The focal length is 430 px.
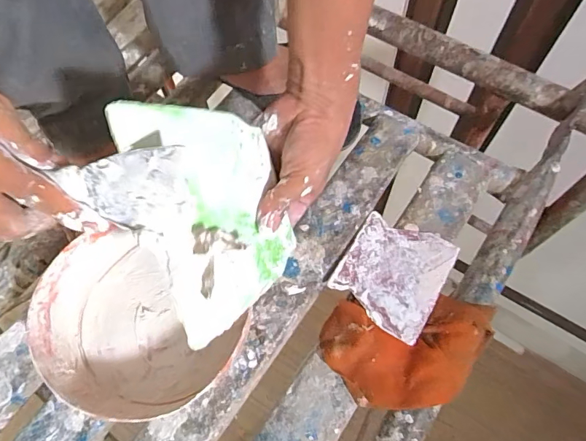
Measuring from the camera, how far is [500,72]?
59.0 centimetres

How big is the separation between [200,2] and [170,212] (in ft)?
0.882

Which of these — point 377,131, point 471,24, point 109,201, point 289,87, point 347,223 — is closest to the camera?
point 109,201

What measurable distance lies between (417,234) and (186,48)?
331 millimetres

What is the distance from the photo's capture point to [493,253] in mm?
479

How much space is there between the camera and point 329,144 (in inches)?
13.69

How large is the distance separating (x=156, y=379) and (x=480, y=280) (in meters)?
0.357

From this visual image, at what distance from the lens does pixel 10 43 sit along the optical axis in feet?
1.289

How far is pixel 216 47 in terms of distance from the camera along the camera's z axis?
47.7cm

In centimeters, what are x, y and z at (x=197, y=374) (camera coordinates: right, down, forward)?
(-9.6, 15.5, 43.2)

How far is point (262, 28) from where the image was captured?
48.7cm

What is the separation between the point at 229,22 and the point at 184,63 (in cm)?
7.3

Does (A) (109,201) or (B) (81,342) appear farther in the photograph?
(B) (81,342)

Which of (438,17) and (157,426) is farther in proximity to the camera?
(438,17)

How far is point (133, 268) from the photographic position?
47.8 centimetres

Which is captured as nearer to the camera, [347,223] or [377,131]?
[347,223]

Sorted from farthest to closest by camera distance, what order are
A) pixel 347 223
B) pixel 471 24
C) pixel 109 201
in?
1. pixel 471 24
2. pixel 347 223
3. pixel 109 201

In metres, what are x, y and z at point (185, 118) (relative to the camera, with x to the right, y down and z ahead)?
(-0.078, -0.074, 0.312)

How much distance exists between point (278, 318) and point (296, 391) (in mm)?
74

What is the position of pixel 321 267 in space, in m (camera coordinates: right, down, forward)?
(0.031, 0.052, 0.473)

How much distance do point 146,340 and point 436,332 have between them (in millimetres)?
304

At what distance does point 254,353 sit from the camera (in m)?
0.441

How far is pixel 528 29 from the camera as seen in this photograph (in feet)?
2.595
